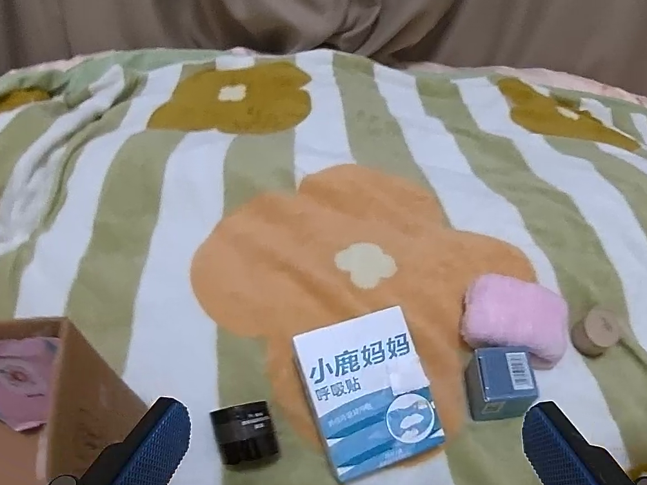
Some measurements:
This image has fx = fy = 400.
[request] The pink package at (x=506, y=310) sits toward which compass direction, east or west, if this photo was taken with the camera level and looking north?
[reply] East
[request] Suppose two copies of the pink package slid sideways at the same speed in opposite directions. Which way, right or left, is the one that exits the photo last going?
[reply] Left
